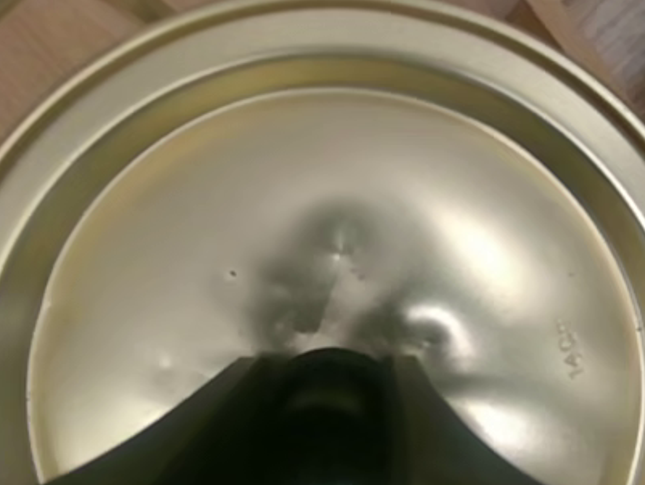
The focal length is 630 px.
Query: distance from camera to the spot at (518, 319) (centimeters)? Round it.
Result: That's 13cm.
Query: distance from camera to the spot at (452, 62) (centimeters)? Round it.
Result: That's 13cm.
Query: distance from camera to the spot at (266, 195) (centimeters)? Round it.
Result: That's 14cm.
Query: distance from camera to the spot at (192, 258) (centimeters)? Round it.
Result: That's 14cm.
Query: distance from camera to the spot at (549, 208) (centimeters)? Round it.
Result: That's 13cm.
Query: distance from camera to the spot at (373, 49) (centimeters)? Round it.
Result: That's 13cm.
